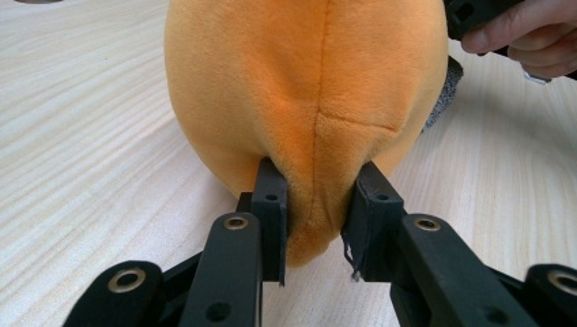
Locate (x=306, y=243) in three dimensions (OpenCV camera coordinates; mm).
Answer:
(6, 25, 94)

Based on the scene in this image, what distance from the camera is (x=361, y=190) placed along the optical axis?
8.2 centimetres

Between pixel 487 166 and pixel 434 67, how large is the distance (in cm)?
13.7

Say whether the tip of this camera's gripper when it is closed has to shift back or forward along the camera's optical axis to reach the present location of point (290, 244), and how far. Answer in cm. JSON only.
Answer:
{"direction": "back", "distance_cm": 1.9}

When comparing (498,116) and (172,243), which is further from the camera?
(498,116)

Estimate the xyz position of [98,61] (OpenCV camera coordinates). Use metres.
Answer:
(-0.142, -0.076, 0.219)

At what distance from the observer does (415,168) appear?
0.190m

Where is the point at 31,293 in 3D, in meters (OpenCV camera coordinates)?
(-0.097, 0.049, 0.111)

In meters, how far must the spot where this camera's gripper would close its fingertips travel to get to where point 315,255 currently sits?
0.027

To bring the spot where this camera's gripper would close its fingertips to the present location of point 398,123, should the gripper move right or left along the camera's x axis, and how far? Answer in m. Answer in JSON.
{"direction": "right", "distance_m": 0.021}

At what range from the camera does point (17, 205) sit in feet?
0.441

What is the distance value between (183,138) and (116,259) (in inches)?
3.08

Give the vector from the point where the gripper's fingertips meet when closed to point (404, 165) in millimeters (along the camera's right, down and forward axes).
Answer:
(65, -6, 77)

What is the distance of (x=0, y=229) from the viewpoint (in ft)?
0.414

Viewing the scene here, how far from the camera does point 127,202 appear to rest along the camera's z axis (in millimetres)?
143

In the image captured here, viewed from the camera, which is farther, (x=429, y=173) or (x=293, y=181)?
(x=429, y=173)

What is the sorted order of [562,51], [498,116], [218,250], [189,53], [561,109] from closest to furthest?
[218,250] → [189,53] → [562,51] → [498,116] → [561,109]

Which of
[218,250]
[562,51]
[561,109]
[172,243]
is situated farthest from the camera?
[561,109]

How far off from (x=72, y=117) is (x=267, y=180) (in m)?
0.158

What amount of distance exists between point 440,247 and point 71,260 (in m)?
0.138

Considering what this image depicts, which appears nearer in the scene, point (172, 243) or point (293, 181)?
point (293, 181)

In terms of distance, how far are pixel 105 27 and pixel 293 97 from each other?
0.839ft

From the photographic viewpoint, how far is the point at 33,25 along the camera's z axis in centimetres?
24.2

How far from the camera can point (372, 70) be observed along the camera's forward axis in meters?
0.088

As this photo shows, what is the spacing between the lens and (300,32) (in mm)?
83

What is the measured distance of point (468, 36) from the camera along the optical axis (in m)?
0.184

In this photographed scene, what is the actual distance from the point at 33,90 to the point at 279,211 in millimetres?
207
